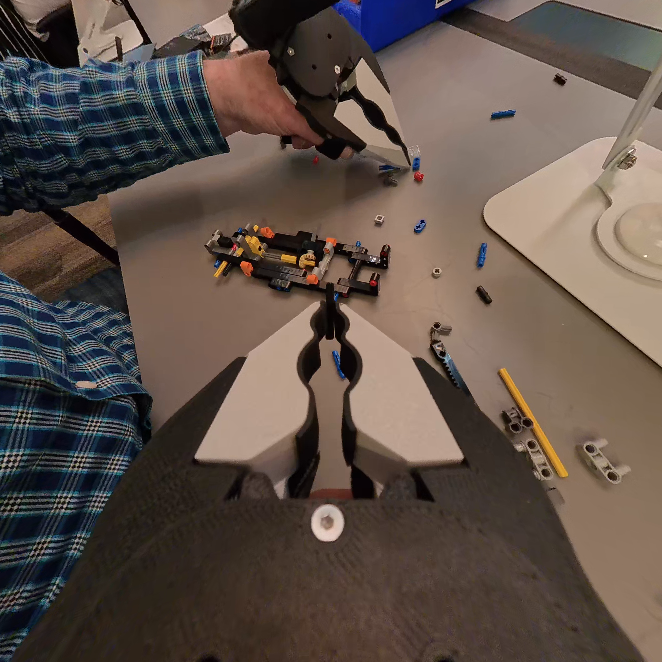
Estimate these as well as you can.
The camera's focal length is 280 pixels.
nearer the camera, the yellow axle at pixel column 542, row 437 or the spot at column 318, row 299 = the yellow axle at pixel column 542, row 437
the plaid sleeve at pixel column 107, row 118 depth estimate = 26.4 centimetres
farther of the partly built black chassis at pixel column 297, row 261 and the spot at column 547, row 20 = the spot at column 547, row 20
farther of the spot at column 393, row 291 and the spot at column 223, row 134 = the spot at column 223, row 134
